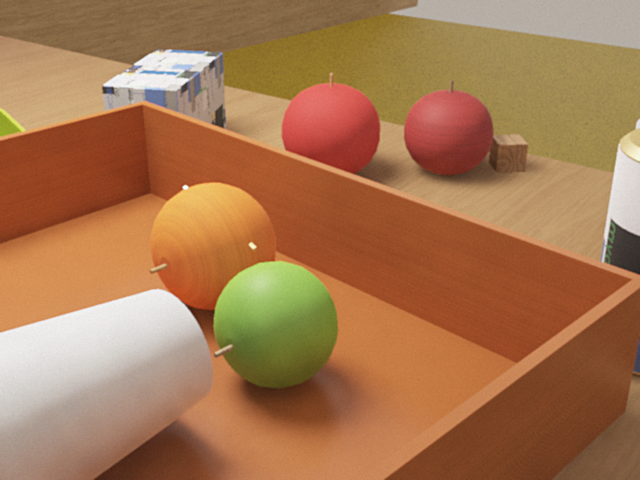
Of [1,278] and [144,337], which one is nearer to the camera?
[144,337]

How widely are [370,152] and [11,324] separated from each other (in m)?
0.312

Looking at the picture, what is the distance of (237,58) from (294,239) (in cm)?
401.9

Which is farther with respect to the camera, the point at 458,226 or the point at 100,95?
the point at 100,95

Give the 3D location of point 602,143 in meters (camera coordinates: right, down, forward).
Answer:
(1.076, -0.368, 3.282)

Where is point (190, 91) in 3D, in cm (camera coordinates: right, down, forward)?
(-10.6, -12.2, 70.6)

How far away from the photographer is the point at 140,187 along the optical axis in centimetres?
66.5

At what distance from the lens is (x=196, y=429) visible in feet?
1.354

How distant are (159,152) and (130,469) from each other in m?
0.311

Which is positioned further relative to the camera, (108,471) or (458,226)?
(458,226)

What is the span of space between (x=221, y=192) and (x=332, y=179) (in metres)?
0.072

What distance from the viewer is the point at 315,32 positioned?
499.6 centimetres

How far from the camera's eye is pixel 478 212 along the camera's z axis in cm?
64.8

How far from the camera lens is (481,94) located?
3.868m

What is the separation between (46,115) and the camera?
2.825 ft

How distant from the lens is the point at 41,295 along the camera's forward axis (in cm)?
52.9

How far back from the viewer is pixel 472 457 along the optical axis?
31.9 centimetres
